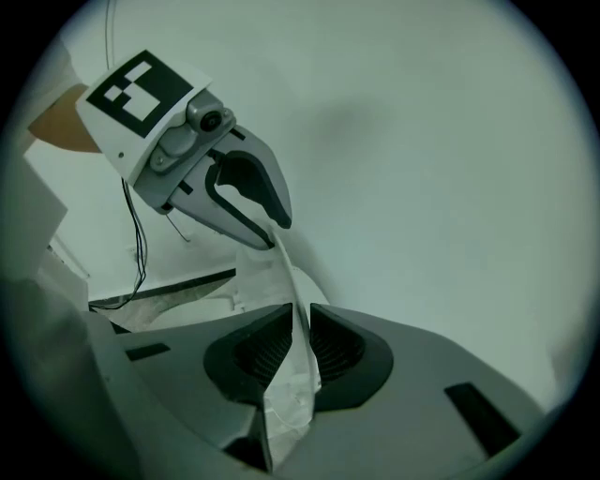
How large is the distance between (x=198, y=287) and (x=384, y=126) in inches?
48.00

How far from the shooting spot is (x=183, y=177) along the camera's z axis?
0.082m

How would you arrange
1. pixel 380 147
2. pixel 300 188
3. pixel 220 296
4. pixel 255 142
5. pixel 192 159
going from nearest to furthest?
pixel 192 159
pixel 255 142
pixel 380 147
pixel 220 296
pixel 300 188

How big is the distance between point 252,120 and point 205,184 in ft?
1.723

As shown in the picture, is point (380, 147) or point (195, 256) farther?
point (195, 256)

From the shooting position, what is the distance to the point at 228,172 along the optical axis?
0.129 m

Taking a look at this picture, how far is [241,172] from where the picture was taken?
0.133 metres

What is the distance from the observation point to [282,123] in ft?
1.568

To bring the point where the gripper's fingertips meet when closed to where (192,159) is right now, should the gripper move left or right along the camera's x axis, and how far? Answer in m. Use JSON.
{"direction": "left", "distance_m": 0.074}

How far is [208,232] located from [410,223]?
0.816 m

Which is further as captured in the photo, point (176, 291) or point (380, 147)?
point (176, 291)

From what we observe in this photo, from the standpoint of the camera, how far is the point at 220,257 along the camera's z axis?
793mm

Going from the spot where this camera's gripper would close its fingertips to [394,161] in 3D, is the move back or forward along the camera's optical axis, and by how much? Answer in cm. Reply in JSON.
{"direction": "forward", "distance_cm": 17.0}

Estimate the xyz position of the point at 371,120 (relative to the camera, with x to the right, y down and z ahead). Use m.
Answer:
(0.185, -0.305, 0.286)

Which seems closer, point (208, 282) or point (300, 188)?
point (300, 188)

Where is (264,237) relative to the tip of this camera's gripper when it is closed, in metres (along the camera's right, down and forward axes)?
(-0.027, -0.052, 0.026)

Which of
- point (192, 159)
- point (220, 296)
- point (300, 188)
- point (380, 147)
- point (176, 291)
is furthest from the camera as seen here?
point (176, 291)

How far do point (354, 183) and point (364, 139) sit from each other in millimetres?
128

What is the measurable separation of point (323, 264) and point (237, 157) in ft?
1.690

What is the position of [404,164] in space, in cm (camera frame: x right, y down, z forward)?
(23.3, -16.3, 25.7)

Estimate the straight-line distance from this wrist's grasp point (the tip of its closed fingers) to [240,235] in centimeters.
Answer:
7.1

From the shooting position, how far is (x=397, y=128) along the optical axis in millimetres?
239

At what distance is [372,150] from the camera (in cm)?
31.7

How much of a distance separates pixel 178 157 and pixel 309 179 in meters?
0.500

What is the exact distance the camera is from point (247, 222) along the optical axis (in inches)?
4.73

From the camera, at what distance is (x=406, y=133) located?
0.227 meters

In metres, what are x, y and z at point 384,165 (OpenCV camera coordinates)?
(0.209, -0.178, 0.302)
